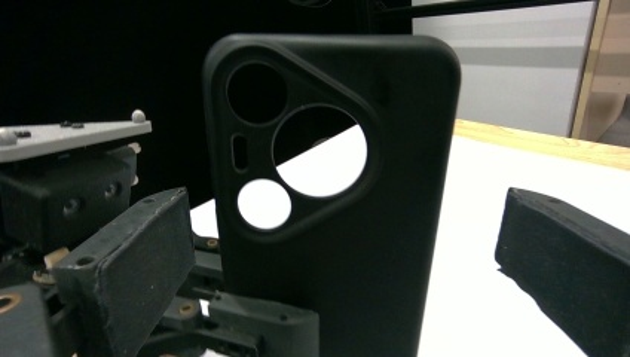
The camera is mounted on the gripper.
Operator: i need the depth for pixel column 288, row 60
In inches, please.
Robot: The depth is 3 in.
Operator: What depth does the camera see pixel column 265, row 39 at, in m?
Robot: Pixel column 265, row 39 sits about 0.08 m away.
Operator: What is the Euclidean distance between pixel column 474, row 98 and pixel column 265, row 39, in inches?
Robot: approx 65 in
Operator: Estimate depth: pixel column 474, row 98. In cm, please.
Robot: About 151 cm from the camera.
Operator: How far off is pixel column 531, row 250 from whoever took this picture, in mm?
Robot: Approximately 78 mm.
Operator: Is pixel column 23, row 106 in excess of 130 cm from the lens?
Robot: no
